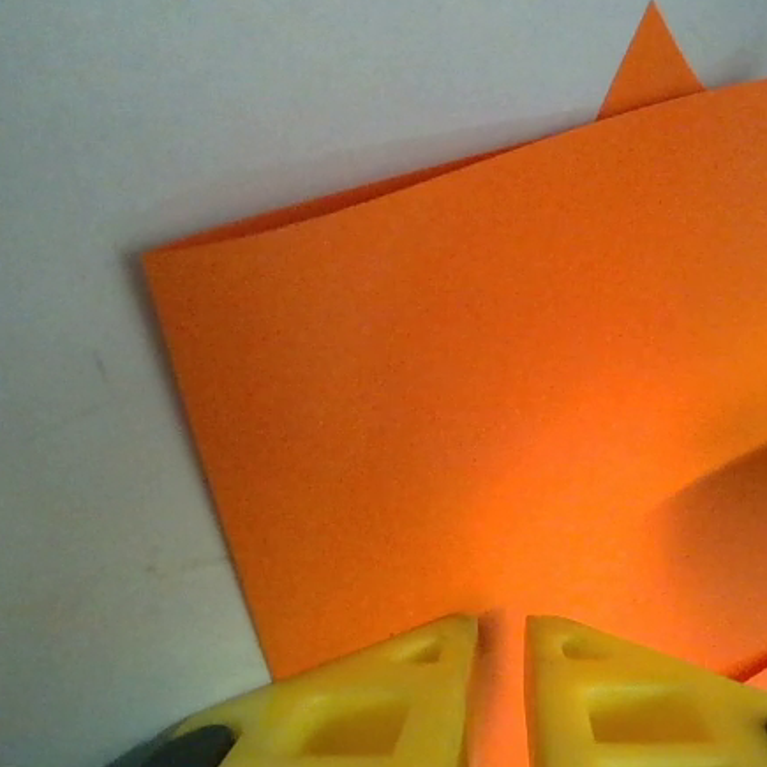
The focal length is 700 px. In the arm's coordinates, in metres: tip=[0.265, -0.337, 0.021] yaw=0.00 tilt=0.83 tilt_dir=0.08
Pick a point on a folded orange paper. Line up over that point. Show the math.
Folded orange paper: at (503, 376)
Spot straight below the gripper: (497, 649)
Error right in the image ≈ 0.002 m
Error up in the image ≈ 0.039 m
Image right, in the arm's axes = (cos(yaw), sin(yaw)) = (cos(0.00), sin(0.00)) = (1.000, 0.000)
Image up, in the arm's axes = (-sin(yaw), cos(yaw)) = (0.000, 1.000)
Move = error right × image right + error up × image up = 0.002 × (1.000, 0.000) + 0.039 × (0.000, 1.000) = (0.002, 0.039) m
Goal = tip + move = (0.265, -0.337) + (0.002, 0.039) = (0.267, -0.298) m
Length of the move = √(0.002² + 0.039²) = 0.039 m
Lined up before moving (within 0.02 m)? 0.039 ≥ 0.02, so no
